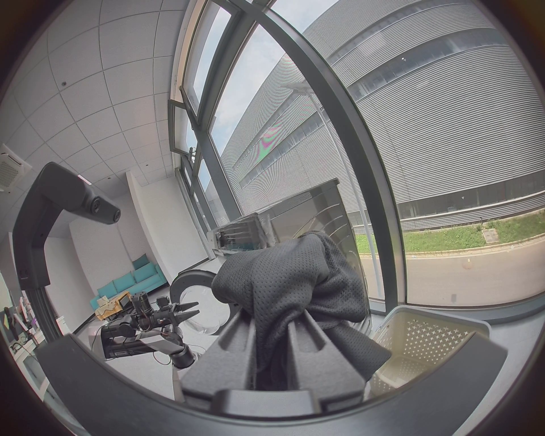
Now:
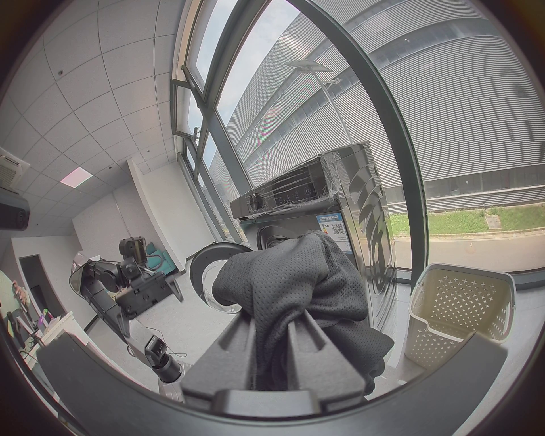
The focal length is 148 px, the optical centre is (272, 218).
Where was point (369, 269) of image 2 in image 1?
hidden
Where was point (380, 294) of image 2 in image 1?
hidden
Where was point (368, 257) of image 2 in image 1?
hidden
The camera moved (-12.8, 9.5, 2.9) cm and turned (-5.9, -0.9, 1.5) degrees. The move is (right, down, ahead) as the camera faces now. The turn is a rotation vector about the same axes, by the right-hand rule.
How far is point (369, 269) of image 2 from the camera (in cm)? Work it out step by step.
Match in image 1: hidden, so can't triangulate
Depth by eye ≈ 34.7 cm
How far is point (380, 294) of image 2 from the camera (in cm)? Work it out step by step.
Match in image 1: hidden, so can't triangulate
Depth by eye ≈ 40.6 cm
